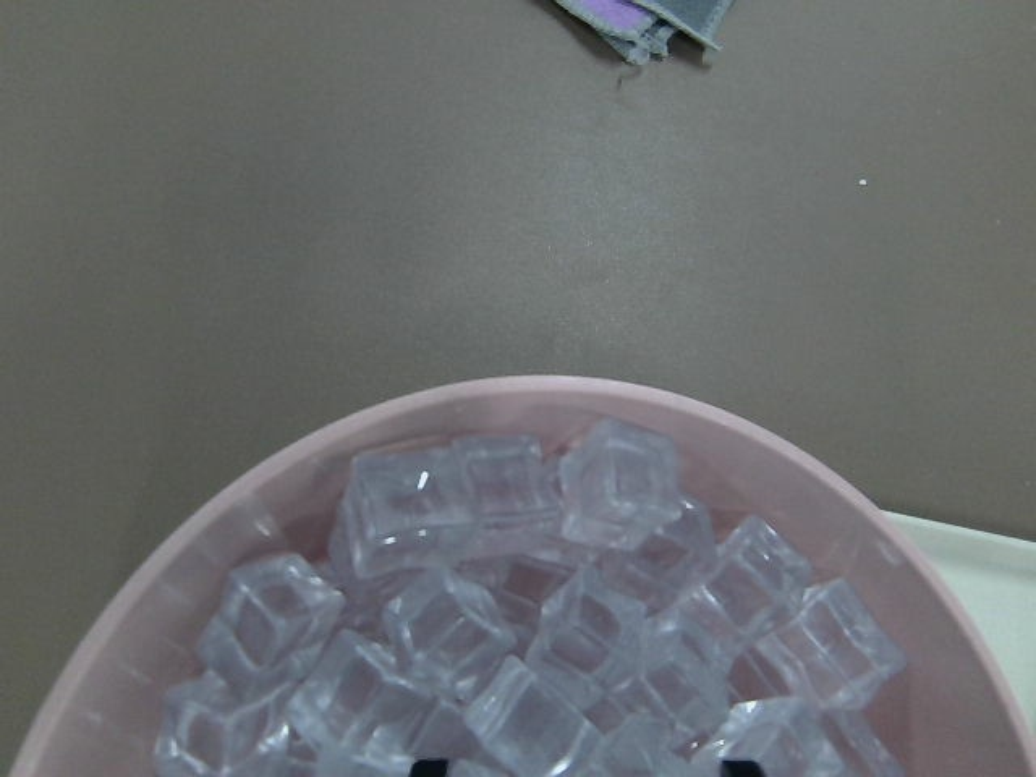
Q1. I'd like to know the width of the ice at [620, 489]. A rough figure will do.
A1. about 0.03 m

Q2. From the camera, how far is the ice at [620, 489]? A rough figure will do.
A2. about 0.17 m

